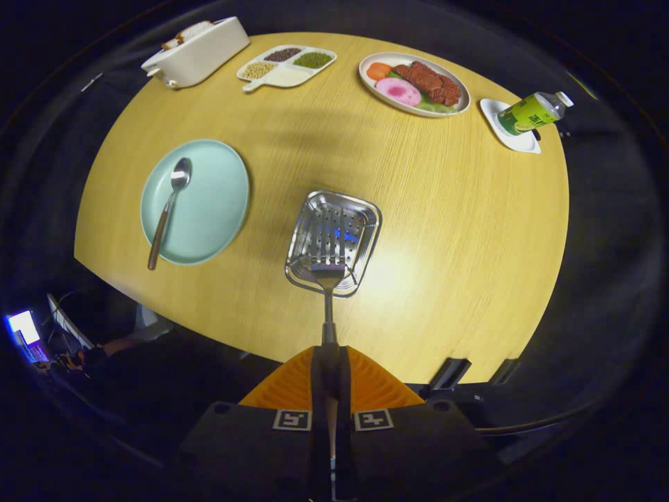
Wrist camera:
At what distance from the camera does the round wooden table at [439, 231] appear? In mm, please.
292
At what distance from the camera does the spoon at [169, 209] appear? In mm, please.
280
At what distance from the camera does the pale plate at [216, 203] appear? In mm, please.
294
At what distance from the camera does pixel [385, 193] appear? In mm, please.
295
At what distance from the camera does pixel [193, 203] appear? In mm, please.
294
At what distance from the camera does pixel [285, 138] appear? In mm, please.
293
